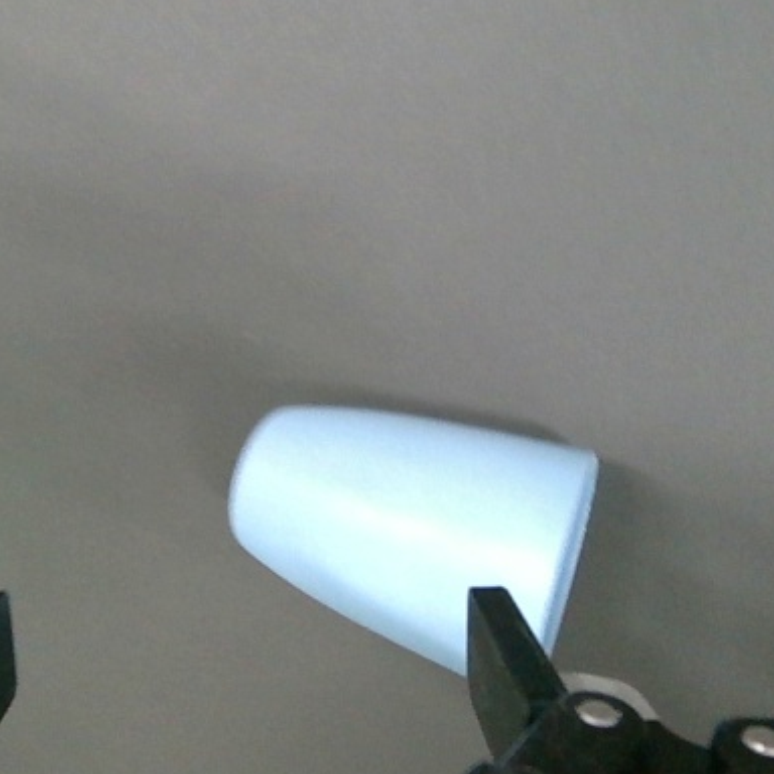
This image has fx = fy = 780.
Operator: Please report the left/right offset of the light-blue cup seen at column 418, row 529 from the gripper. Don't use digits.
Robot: Right forty-seven millimetres.
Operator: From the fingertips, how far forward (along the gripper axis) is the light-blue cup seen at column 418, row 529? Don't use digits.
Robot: Sixty-four millimetres.
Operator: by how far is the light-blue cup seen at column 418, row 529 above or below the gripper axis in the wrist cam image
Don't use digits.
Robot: Up three millimetres.
